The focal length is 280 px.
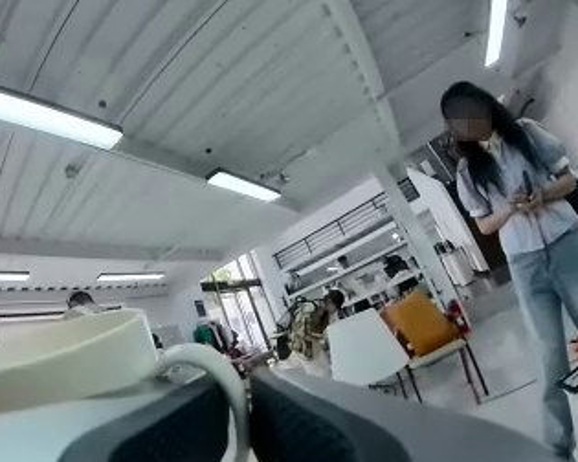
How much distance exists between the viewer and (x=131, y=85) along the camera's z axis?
166.9cm

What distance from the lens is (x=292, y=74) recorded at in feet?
7.579

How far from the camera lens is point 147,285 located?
209.21 inches

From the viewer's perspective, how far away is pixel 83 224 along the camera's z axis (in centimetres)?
278.5

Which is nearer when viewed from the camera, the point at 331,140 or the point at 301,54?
the point at 301,54

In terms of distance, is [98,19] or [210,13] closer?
[98,19]

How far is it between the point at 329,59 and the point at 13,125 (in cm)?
268.3

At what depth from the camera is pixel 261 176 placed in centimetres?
365.3

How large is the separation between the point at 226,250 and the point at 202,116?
3.185 metres

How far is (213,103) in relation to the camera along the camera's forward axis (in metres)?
2.214

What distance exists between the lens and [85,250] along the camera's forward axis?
10.252 ft

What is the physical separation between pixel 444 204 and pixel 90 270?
7.376 m

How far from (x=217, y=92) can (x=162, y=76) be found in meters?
0.508

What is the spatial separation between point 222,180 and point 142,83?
1.193m

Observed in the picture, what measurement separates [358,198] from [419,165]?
10.737 ft

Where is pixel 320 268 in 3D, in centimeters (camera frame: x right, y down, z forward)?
(53.8, 63.8, 473.2)

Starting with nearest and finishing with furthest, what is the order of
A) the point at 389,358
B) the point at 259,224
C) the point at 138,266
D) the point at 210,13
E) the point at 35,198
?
the point at 389,358
the point at 210,13
the point at 35,198
the point at 138,266
the point at 259,224

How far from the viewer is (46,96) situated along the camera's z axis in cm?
134.5

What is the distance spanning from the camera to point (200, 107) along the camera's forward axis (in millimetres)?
2186

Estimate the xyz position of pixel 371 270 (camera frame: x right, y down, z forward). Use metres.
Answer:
(1.293, 0.608, 4.308)

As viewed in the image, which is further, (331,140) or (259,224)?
(259,224)

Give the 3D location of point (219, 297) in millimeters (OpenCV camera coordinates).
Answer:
(-1514, 1497, 5867)

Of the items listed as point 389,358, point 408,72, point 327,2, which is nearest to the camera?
point 389,358
